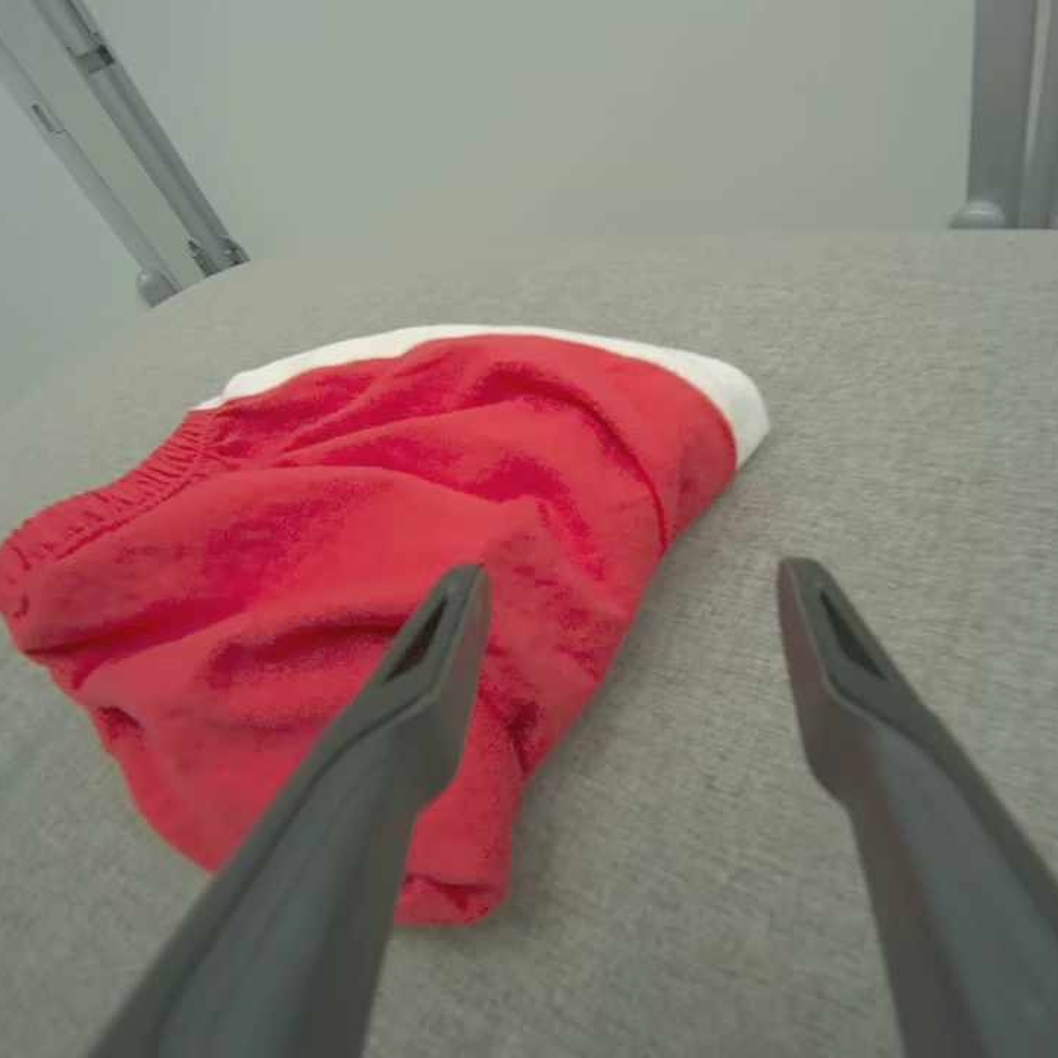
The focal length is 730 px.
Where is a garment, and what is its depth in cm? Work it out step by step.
Position in the image: (517, 450)
Opposite edges: (178, 846), (471, 328)
Size in pixels = √((471 - 178)² + (846 - 328)²) = 595 px
Physical size ≈ 13.5 cm
Depth = focal length · physical size / size in pixels = 730 · 13.5 / 595 = 16.6 cm
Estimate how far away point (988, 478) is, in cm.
17.4
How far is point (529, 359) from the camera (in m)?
0.171
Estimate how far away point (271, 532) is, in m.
0.158
